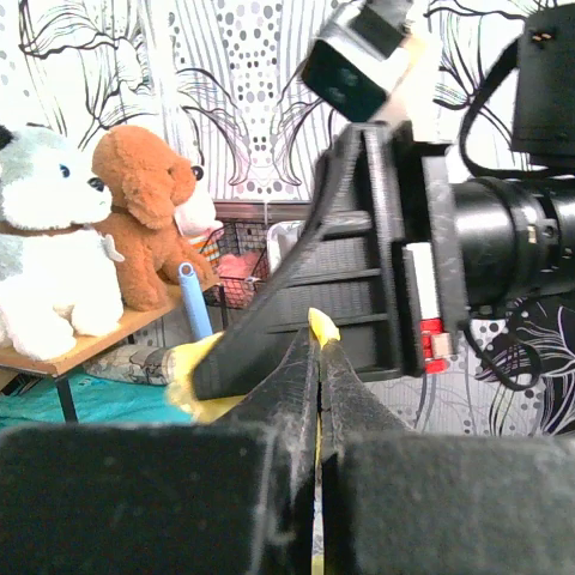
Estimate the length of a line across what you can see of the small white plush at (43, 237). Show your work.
Actual size: about 23.3 cm
Opposite edges: (37, 126), (50, 358)
Size in the image = sqrt((50 - 37)^2 + (358 - 126)^2) = 232 px
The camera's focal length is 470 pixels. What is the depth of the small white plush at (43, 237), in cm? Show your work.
Distance from the camera = focal length * actual size / size in the image = 470 * 23.3 / 232 = 47.2 cm
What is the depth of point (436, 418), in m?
0.855
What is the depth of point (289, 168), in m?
0.801
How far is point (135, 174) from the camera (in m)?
0.540
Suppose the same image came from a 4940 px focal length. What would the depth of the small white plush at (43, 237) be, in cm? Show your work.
Distance from the camera = focal length * actual size / size in the image = 4940 * 23.3 / 232 = 496.1 cm
